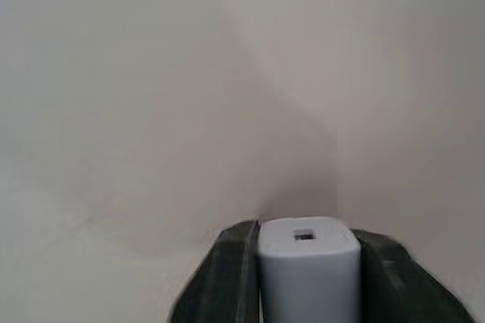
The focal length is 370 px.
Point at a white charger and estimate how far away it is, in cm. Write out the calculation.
Position in the image: (309, 283)
Edges: (264, 314), (360, 313)
Size in pixels = sqrt((360 - 264)^2 + (314 - 313)^2) = 96 px
Actual size: about 2.1 cm
Distance = focal length * actual size / size in pixels = 370 * 2.1 / 96 = 8.1 cm
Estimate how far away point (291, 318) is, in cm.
7.8
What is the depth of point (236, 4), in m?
0.095
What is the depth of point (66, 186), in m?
0.103
